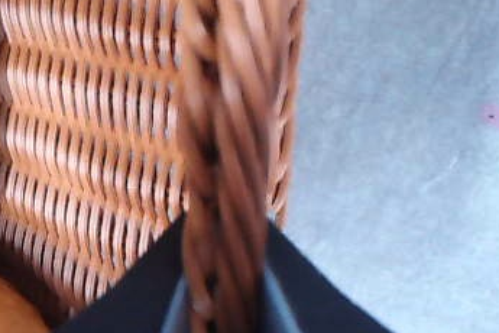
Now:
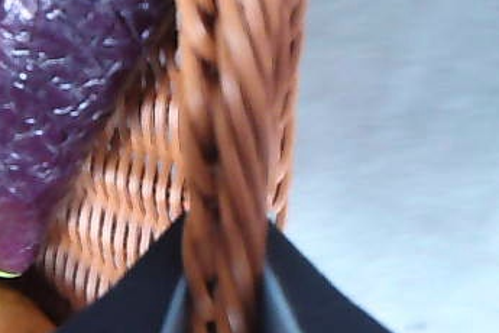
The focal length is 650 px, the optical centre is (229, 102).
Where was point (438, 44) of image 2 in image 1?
[321, 57]
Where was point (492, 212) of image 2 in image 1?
[384, 211]
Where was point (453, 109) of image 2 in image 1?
[340, 117]
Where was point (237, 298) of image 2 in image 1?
moved
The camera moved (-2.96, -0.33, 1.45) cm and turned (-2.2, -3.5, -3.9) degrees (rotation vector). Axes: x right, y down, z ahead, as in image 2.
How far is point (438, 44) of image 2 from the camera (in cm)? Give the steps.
Same point in image 1: (321, 57)
Lens distortion: small
With the camera's turn undone = (321, 57) rotated by (2.2, 3.5, 3.9) degrees = (366, 39)
Disparity in x = 366 − 438 = -72 px
Pixels from centre = 366 − 229 = 137 px
Depth = (focal length × move right − pixels from centre × move ahead) / disparity = (650 × (-2.96) − 137 × 1.45) / (-72) = (-1924 − 198.65) / (-72) = -2122.65 / (-72) = 29.5 cm
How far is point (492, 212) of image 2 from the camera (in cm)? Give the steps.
Same point in image 1: (384, 211)
Lens distortion: small
With the camera's turn undone = (384, 211) rotated by (2.2, 3.5, 3.9) degrees = (418, 199)
Disparity in x = 418 − 492 = -74 px
Pixels from centre = 418 − 229 = 189 px
Depth = (focal length × move right − pixels from centre × move ahead) / disparity = (650 × (-2.96) − 189 × 1.45) / (-74) = (-1924 − 274.05) / (-74) = -2198.05 / (-74) = 29.7 cm
